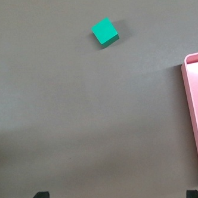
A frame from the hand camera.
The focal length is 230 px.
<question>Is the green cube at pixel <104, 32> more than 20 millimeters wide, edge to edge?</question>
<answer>Yes.</answer>
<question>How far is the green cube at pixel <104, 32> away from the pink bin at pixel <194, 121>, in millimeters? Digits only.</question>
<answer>310</answer>
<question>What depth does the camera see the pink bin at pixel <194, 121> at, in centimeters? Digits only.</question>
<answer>56.9</answer>
